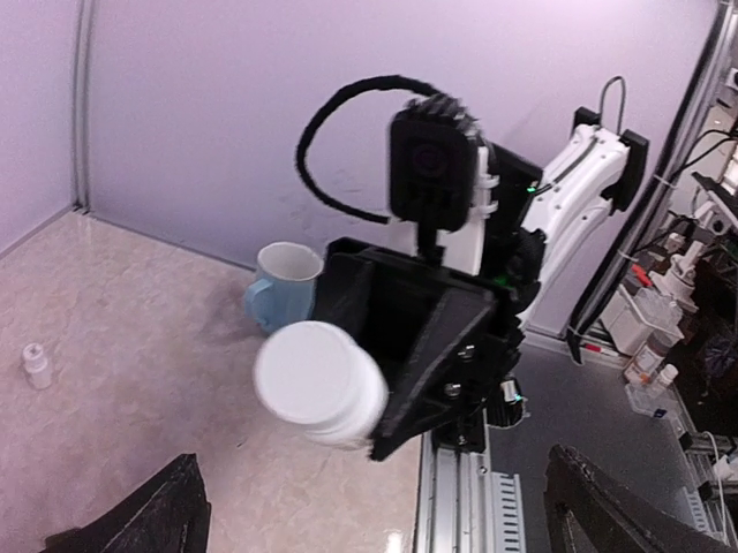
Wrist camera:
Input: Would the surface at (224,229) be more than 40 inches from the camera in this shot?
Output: Nope.
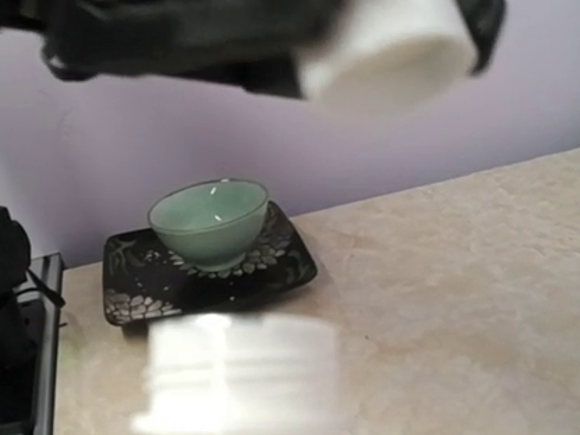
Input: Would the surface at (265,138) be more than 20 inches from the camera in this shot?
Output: Yep.
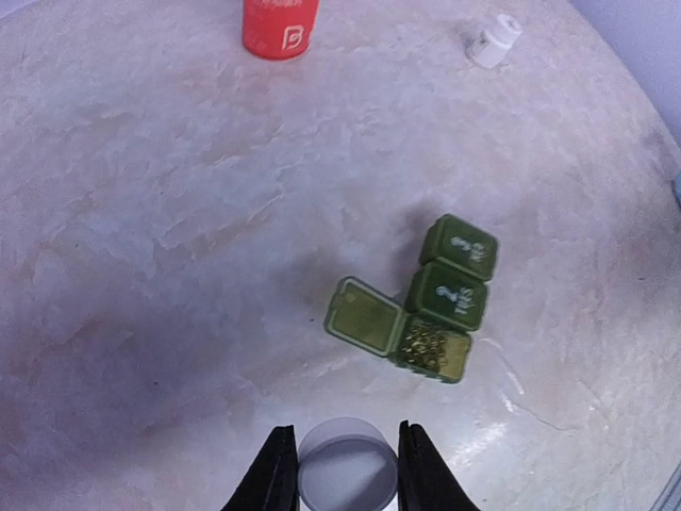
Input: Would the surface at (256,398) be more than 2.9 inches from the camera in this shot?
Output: Yep.
